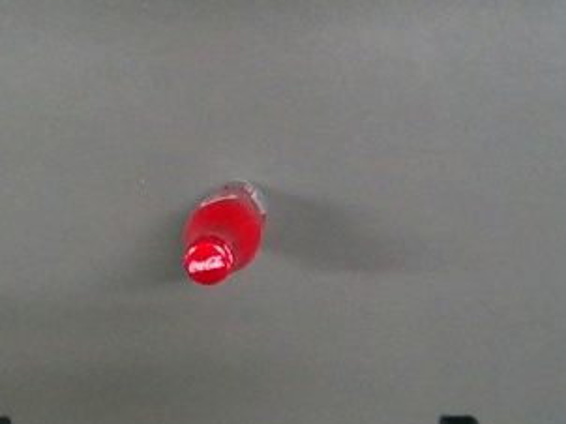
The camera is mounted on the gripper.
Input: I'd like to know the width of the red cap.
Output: 2.7 cm.
